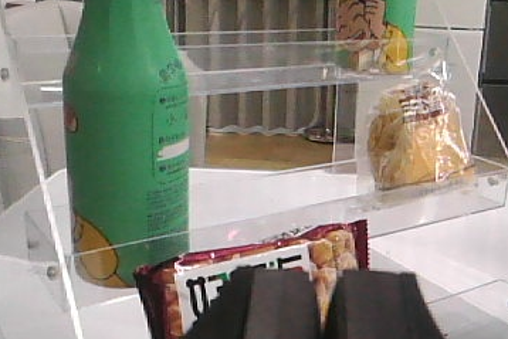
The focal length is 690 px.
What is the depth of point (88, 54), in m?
0.359
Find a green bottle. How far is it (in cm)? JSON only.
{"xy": [124, 78], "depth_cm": 35.7}
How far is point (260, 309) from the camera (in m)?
0.101
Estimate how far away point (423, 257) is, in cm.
70.1
